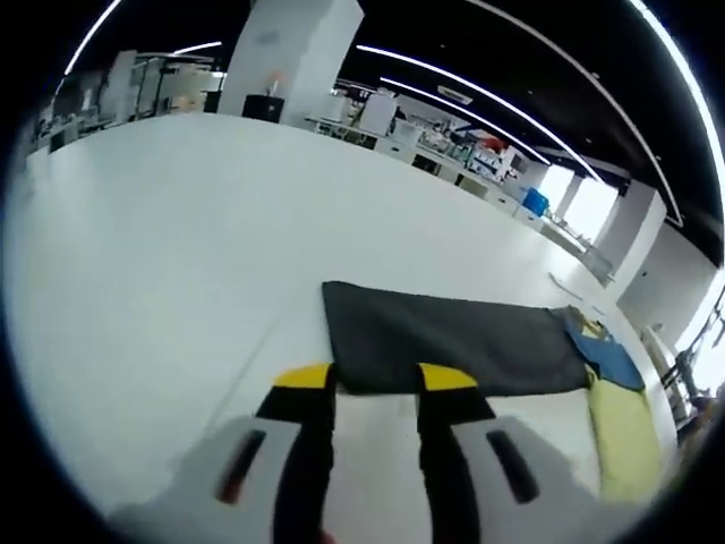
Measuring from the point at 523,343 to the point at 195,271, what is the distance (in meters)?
0.301

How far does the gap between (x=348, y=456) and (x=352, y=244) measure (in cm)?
19.5

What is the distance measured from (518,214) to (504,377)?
2.524 m

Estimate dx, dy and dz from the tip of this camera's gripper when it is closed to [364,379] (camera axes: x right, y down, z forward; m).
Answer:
(-0.002, 0.014, 0.001)

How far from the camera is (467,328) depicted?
7.59 inches

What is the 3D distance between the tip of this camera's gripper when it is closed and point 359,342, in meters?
0.023

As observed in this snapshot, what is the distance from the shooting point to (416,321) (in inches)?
7.13

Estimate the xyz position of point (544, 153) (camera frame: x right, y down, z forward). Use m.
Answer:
(5.181, -3.394, 5.224)

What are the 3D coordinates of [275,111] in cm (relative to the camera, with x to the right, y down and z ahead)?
(-90.9, -144.9, 176.6)

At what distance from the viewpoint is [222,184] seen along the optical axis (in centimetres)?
26.2

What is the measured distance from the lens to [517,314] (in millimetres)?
243

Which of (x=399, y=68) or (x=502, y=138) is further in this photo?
(x=502, y=138)

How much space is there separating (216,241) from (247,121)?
3.200ft

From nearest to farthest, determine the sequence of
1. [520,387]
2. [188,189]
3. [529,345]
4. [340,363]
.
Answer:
[340,363] < [520,387] < [529,345] < [188,189]

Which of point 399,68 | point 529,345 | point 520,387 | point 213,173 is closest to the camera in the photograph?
point 520,387

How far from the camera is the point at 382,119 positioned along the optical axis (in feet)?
6.380

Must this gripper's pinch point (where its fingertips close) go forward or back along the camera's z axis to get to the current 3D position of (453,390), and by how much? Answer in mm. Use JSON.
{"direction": "back", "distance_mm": 38}

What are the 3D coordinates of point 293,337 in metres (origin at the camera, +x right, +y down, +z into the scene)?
(-0.047, 0.043, 0.134)

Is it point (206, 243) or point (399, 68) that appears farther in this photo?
point (399, 68)

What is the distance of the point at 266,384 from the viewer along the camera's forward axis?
0.340ft

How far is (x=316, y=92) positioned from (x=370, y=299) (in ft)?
9.318

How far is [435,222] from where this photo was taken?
0.402 meters

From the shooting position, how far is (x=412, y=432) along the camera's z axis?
10.6 centimetres

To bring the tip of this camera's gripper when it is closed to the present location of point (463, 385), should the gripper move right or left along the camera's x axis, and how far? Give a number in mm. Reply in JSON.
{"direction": "right", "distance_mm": 42}

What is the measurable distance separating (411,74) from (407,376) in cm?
678.2

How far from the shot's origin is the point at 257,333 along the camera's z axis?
0.126 metres

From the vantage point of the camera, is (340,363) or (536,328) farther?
(536,328)
